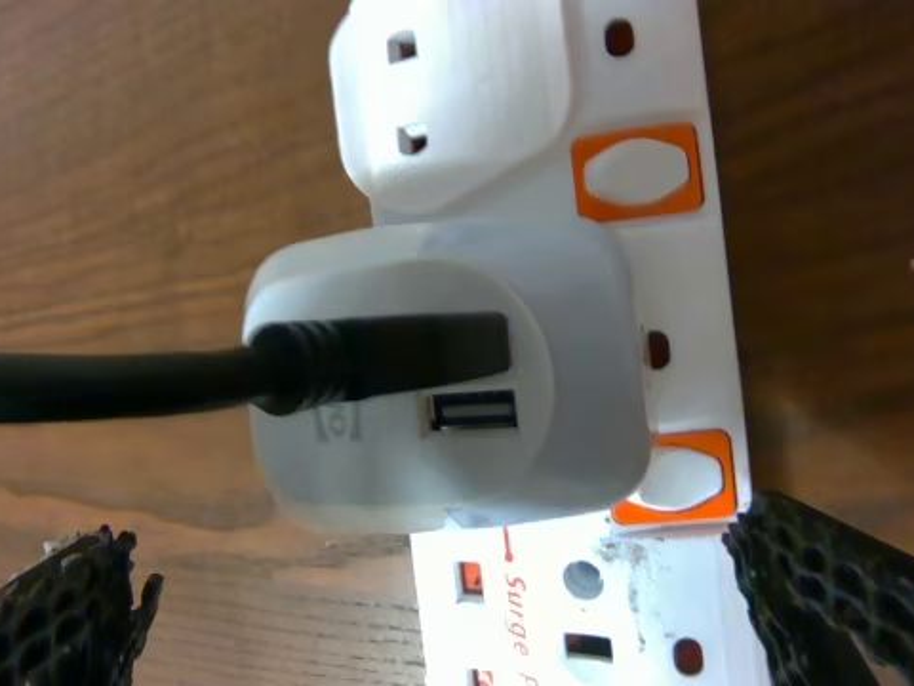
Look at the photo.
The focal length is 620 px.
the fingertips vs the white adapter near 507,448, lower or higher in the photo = lower
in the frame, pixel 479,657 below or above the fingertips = below
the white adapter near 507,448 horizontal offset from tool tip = right: 1.3 centimeters
